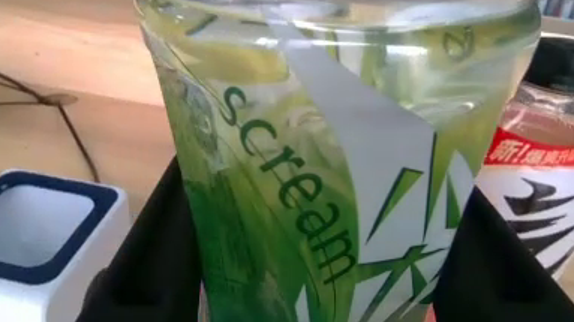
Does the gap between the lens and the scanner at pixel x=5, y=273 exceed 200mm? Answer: Yes.
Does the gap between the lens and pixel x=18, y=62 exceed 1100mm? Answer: No.
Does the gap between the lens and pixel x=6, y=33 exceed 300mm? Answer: Yes.
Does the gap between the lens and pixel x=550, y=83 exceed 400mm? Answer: No.
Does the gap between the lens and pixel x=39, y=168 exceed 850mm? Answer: No.
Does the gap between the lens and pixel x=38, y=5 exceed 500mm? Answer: Yes.
